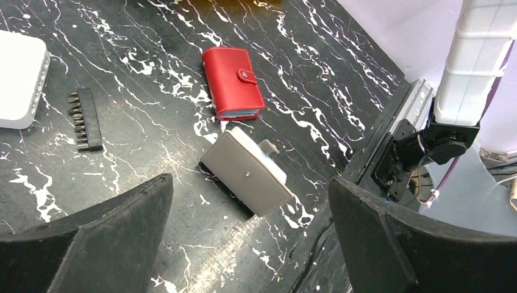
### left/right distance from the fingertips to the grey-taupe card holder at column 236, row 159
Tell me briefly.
About 0.7 inches left.

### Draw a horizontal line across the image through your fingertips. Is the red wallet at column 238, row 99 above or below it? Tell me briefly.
The red wallet at column 238, row 99 appears above the fingertips in the image.

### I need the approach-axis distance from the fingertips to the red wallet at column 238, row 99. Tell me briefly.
Estimated 8.1 inches.

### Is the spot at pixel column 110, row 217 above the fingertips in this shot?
No.

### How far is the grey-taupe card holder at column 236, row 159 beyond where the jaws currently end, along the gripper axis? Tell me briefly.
Around 3.9 inches to go.

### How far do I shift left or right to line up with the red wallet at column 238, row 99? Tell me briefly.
Approximately 0.8 inches left.

